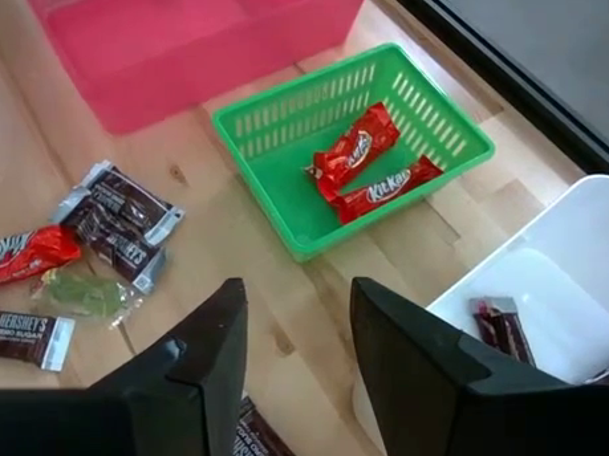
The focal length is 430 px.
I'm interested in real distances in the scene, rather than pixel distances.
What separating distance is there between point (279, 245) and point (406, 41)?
0.24 meters

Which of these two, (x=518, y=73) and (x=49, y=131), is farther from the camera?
(x=518, y=73)

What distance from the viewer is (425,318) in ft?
0.27

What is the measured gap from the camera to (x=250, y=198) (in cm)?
31.4

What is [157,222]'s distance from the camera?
288mm

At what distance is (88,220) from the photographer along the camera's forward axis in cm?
27.7

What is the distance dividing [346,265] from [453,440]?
23.6cm

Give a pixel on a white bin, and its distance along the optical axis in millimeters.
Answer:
(569, 297), 303 millimeters

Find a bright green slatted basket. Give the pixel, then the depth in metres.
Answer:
(297, 196), 0.316 metres

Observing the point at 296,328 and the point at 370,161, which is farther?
the point at 370,161

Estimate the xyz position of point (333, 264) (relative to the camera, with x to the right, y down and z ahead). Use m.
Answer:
(0.019, 0.025, 0.299)

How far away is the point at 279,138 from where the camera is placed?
1.054 feet

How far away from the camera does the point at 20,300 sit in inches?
10.26

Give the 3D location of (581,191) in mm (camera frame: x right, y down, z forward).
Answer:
(156, -21, 255)

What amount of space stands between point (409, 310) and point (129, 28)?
394 millimetres

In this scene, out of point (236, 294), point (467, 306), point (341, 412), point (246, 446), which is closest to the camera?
point (236, 294)

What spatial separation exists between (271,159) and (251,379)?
0.519 ft

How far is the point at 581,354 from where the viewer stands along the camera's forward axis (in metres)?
0.28

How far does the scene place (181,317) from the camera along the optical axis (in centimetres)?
27.0
